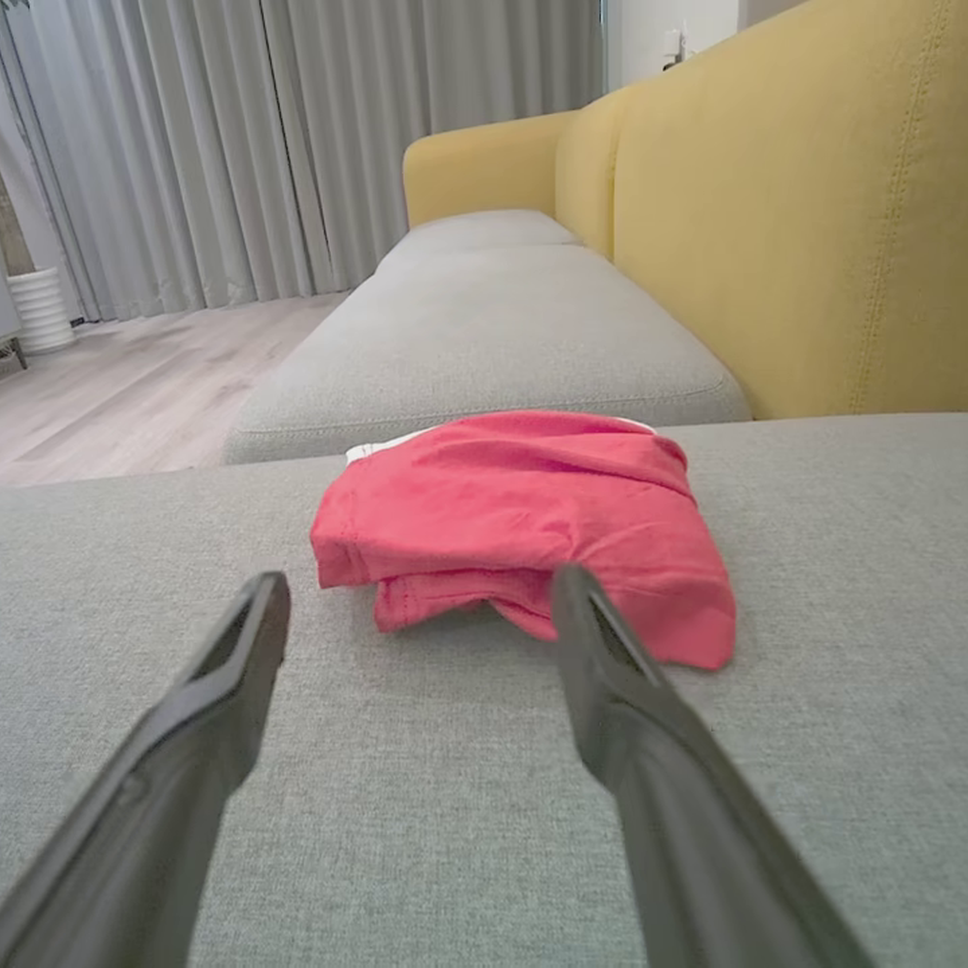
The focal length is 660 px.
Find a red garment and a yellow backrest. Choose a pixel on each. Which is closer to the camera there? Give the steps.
Red garment: at (520, 492), depth ≈ 26.1 cm
Yellow backrest: at (939, 183), depth ≈ 47.3 cm
Comparison: 26.1 < 47.3
Closer to the camera: red garment
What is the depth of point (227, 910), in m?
0.19
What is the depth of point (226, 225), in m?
3.58
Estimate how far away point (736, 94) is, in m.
0.75
